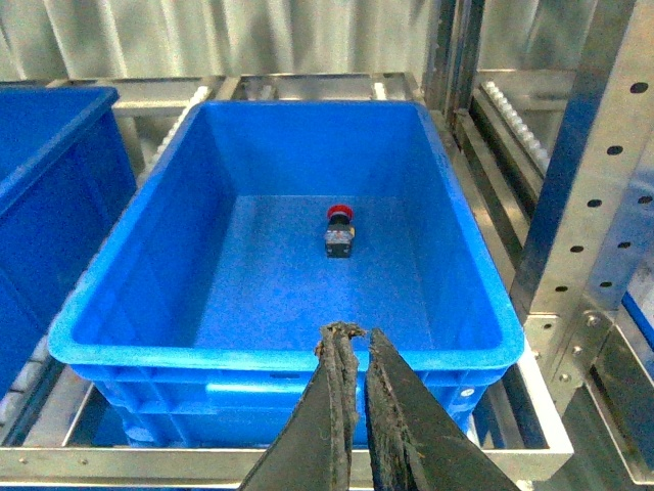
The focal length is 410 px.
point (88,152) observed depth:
570 millimetres
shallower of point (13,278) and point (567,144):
Point (567,144)
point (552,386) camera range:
504 millimetres
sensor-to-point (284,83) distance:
1101 millimetres
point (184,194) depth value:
515 millimetres
